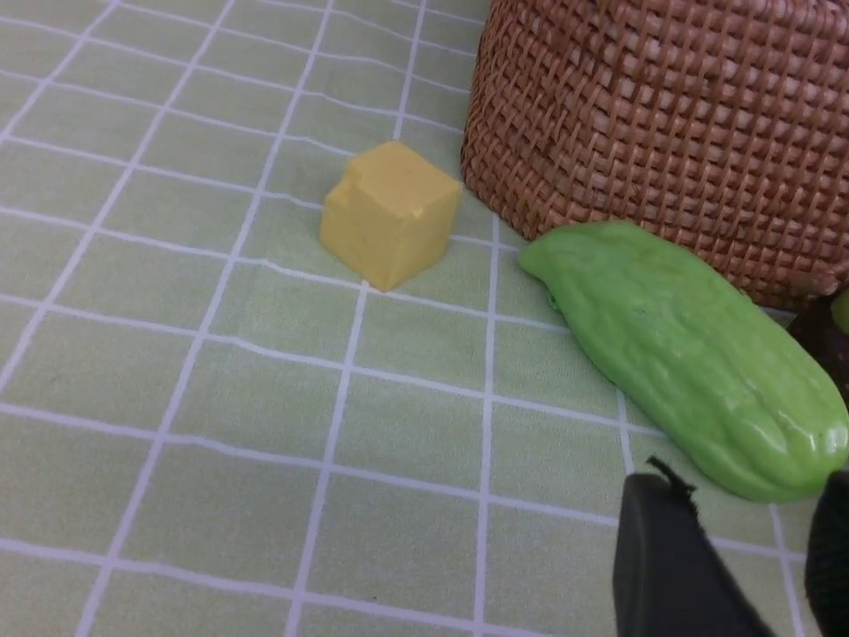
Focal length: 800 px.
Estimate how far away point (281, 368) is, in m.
0.262
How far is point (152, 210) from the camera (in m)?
0.300
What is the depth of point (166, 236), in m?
0.292
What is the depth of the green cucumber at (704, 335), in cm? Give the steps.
True size: about 5.1 cm
Endpoints: (636, 405), (744, 294)
Size in the image = sqrt((744 - 636)^2 + (405 - 294)^2) = 155 px
Distance = focal length * true size / size in the image = 800 * 5.1 / 155 = 26.3 cm
